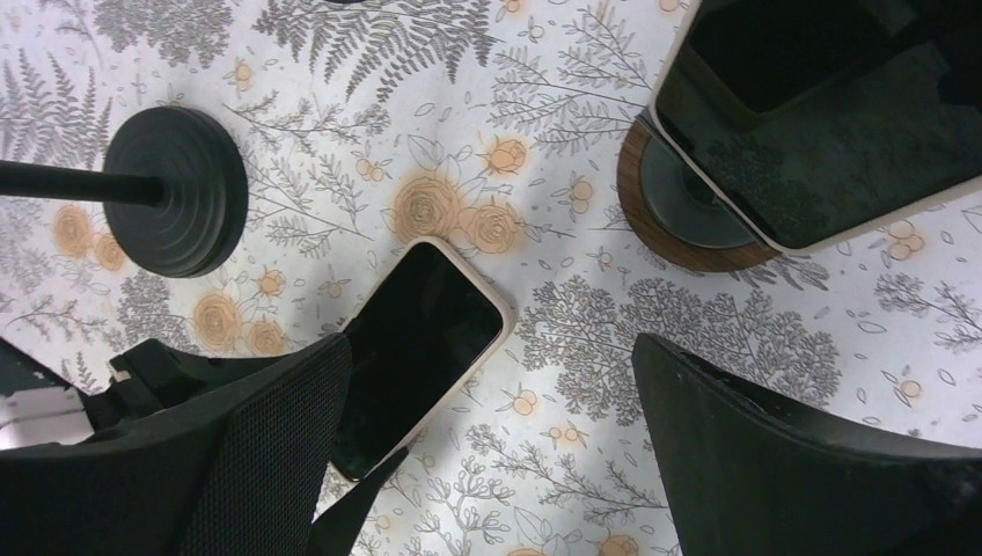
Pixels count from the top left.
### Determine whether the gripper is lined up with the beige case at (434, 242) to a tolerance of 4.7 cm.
no

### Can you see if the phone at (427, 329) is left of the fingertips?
yes

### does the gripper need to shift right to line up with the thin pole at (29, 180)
no

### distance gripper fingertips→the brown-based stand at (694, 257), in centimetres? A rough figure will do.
around 13 cm

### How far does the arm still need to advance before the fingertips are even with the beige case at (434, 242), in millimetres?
around 112 mm

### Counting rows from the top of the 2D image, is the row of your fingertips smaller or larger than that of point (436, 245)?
larger

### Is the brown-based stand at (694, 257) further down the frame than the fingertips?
no

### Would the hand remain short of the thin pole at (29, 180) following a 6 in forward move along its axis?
no

